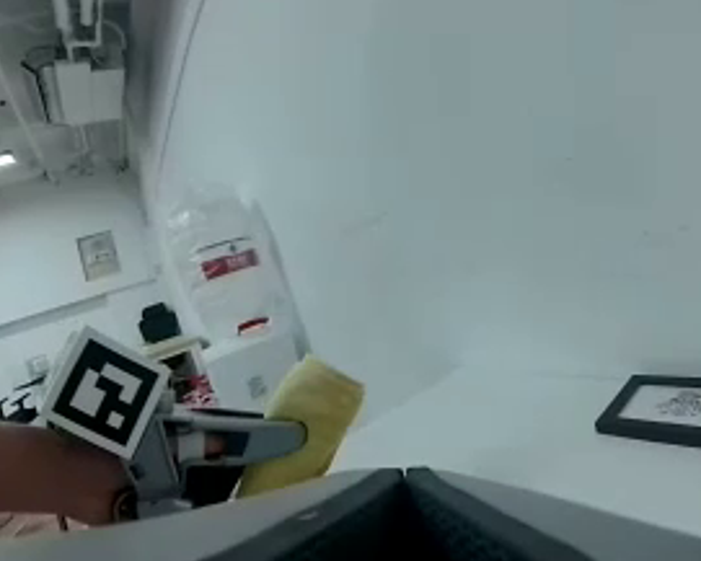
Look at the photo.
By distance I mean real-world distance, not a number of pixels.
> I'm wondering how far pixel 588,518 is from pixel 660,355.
43.5cm
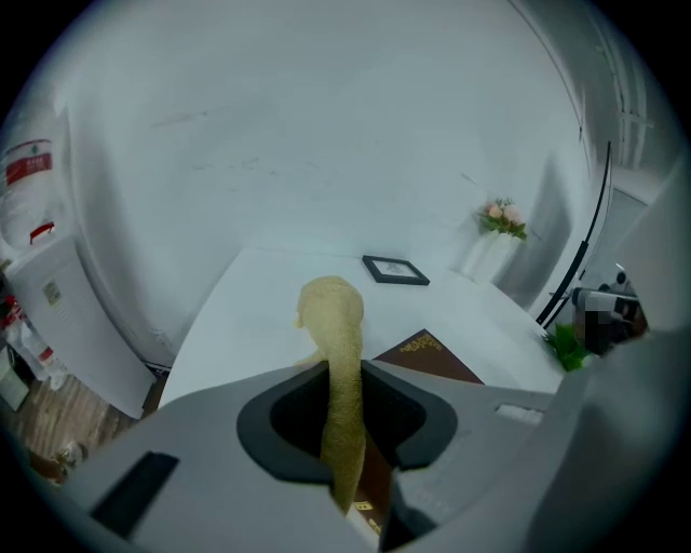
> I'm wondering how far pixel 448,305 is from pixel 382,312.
18.9cm
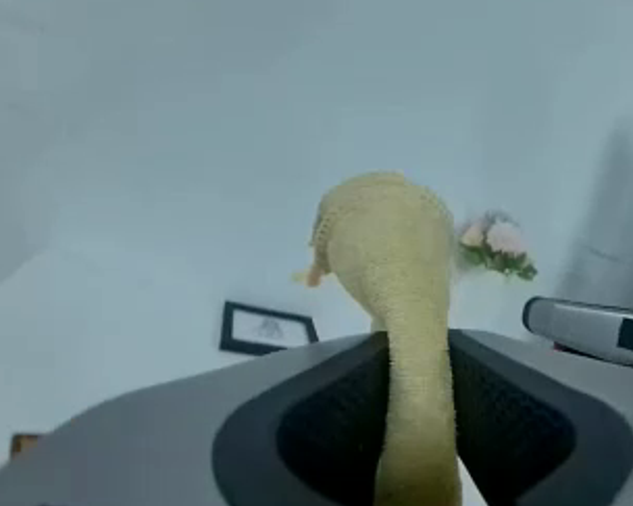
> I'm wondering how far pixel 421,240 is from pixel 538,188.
72.6cm
